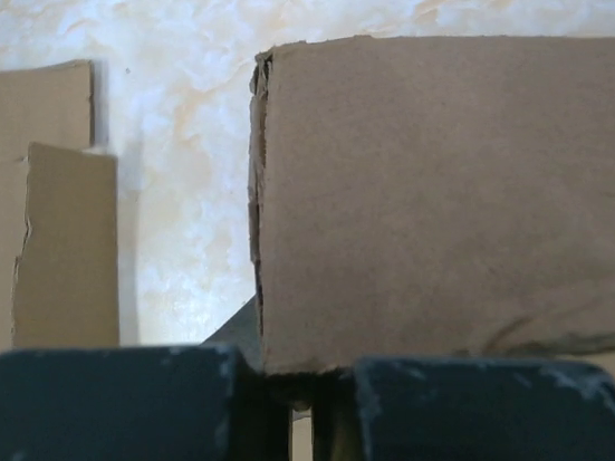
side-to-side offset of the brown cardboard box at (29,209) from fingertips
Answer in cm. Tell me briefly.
Should be 13.6 centimeters to the left.

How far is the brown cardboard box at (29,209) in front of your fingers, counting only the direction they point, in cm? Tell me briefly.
Around 5.4 centimeters forward.

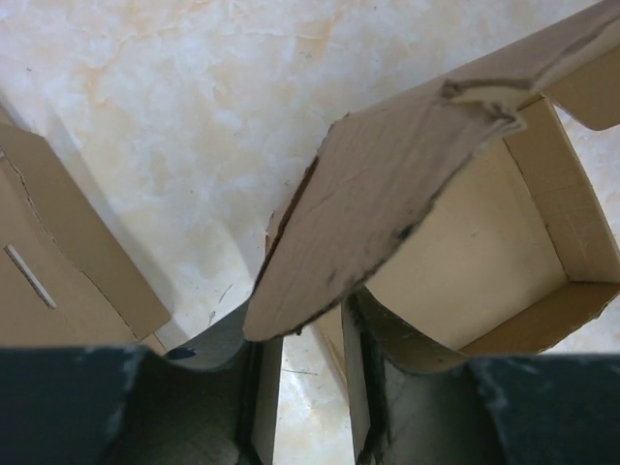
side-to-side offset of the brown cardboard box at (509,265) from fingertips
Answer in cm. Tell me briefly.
Should be 18.9 centimeters to the right.

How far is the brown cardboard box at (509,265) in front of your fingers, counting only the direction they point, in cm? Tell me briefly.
Around 13.5 centimeters forward.

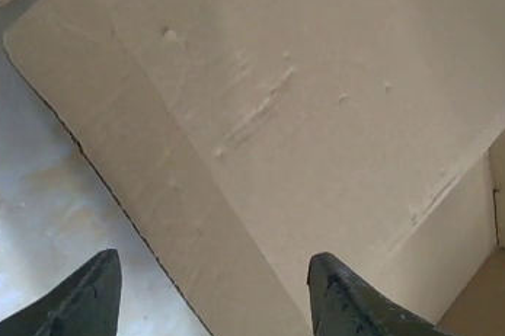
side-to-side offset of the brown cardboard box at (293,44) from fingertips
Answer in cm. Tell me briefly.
Should be 2.9 centimeters to the right.

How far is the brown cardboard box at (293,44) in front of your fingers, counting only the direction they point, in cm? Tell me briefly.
Around 12.1 centimeters forward.

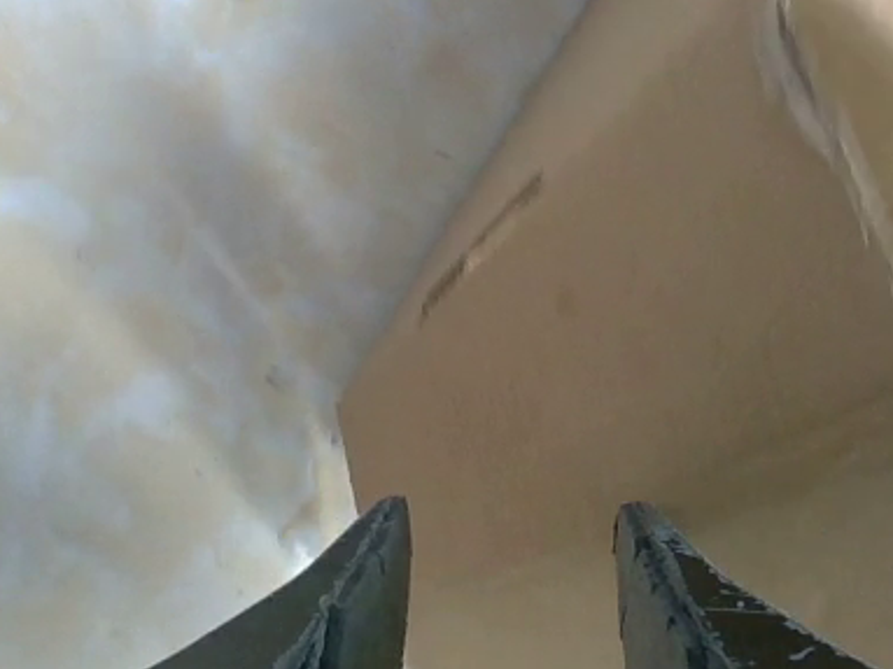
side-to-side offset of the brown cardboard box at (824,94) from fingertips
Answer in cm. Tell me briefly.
Should be 4.0 centimeters to the right.

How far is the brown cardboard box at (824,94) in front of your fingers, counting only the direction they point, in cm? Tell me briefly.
Around 3.1 centimeters forward.

